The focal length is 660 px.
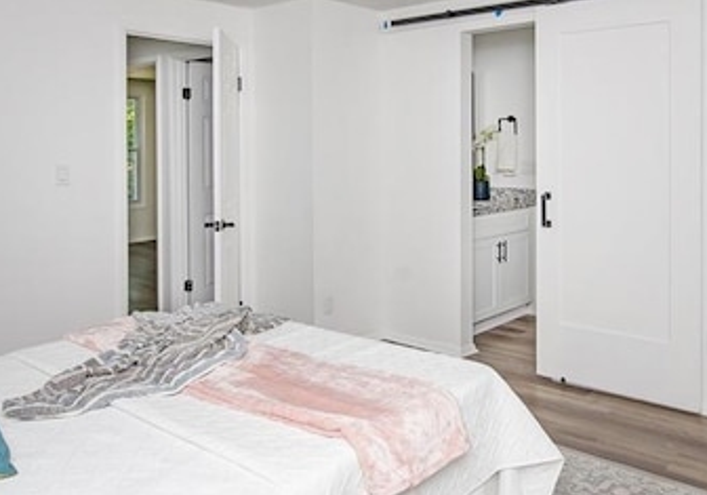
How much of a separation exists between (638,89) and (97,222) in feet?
10.6

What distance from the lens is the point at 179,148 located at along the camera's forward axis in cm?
529

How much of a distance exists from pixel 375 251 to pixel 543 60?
1.92 m

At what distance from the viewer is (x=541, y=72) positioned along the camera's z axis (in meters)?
3.76

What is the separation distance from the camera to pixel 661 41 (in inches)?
127

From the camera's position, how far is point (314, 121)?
439 centimetres

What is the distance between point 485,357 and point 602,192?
61.4 inches

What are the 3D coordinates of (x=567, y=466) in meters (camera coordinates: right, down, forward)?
(0.96, 0.96, 2.95)

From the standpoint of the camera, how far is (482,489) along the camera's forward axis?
225cm

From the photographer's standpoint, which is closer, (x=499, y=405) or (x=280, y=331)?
(x=499, y=405)

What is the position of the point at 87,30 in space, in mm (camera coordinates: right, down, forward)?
(-1541, -1294, 4056)

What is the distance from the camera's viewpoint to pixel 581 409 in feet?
11.7

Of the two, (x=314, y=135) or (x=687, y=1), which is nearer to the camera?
(x=687, y=1)

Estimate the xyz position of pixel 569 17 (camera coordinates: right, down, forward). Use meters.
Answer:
(1.26, -1.34, 3.59)

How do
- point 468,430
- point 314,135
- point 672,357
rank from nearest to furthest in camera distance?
point 468,430, point 672,357, point 314,135

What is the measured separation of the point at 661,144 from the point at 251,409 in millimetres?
2534

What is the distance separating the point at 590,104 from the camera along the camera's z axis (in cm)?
358

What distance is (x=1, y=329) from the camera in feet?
12.9

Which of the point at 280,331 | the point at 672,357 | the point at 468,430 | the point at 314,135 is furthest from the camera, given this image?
the point at 314,135

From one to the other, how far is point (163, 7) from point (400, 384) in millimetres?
3259

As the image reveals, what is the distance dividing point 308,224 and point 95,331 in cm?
185

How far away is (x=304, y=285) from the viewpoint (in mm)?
4567

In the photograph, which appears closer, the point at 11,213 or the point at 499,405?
the point at 499,405
